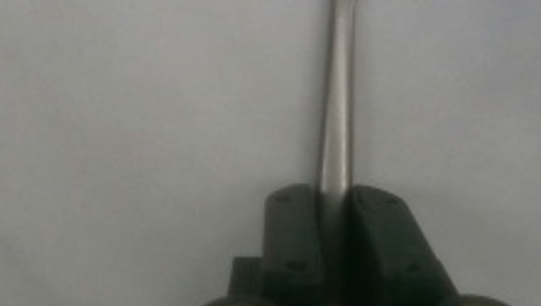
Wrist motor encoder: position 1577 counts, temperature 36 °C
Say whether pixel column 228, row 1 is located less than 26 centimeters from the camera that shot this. yes
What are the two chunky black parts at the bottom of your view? They are the fingers of my gripper.
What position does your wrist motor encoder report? My wrist motor encoder reports a position of 1577 counts.
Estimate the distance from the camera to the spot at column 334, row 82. 10.9 centimeters
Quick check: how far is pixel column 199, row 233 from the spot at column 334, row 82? 4.2 centimeters
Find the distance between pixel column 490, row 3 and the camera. 10.9 centimeters
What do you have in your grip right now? a shiny metal handle
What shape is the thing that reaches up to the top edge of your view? long, thin and tapered
